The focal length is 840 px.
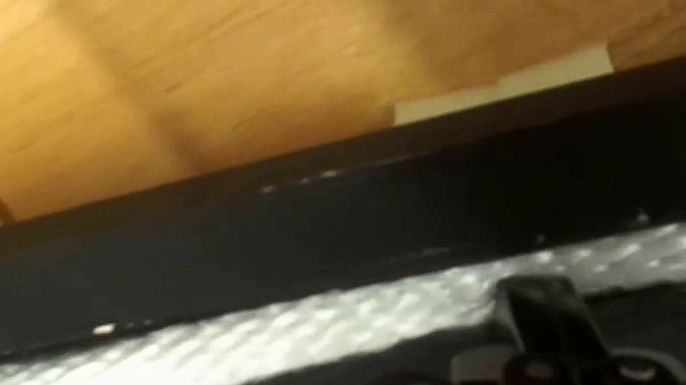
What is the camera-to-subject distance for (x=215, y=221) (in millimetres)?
166

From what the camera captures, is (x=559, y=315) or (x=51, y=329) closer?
(x=559, y=315)

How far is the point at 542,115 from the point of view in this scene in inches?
5.89

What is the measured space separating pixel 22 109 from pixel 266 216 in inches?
3.79

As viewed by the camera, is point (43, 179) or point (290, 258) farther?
point (43, 179)

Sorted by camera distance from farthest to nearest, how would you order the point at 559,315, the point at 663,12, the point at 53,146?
the point at 53,146
the point at 663,12
the point at 559,315

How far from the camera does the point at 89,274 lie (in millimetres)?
176

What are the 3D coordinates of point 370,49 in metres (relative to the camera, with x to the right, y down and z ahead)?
(0.007, -0.034, 0.206)

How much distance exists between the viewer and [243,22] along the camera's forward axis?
207mm

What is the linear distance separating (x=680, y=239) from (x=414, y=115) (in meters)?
0.08

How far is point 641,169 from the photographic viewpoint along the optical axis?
14.9 cm

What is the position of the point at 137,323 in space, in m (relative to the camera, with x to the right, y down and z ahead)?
(-0.043, 0.028, 0.181)

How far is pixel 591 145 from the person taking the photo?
5.82 inches

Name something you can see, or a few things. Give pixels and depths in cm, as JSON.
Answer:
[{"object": "long black grooved bar", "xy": [456, 195], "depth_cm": 15.6}]

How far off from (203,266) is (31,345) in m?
0.05

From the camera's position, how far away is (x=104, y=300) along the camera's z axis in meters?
0.18

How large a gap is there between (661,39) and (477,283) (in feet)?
0.26

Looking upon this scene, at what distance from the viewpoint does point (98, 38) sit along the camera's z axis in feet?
0.70
